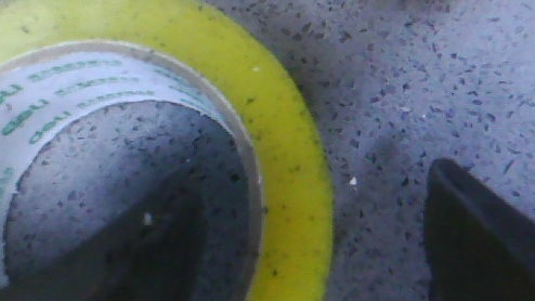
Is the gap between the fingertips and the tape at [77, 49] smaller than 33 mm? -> No
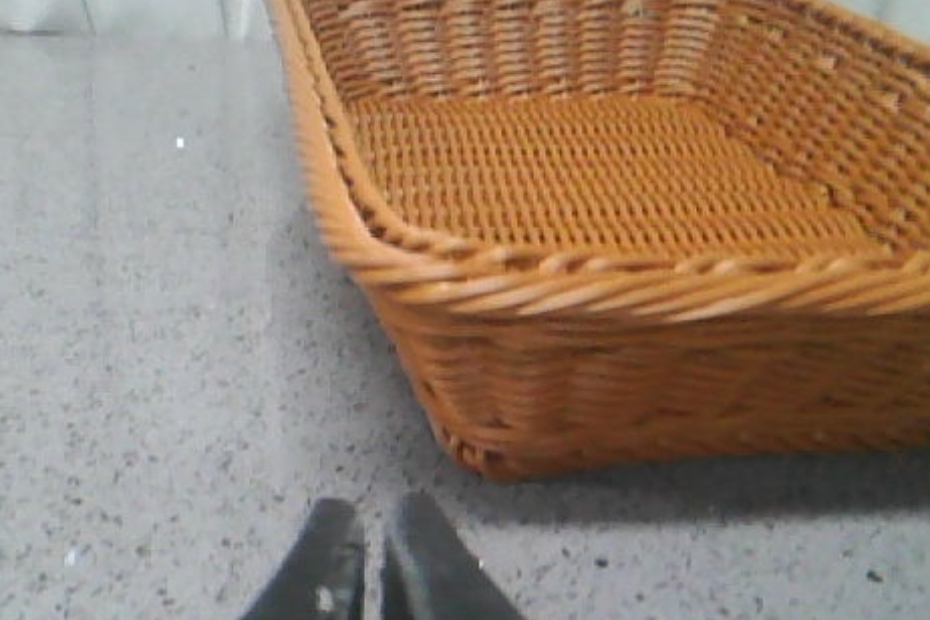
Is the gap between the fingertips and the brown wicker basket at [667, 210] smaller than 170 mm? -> No
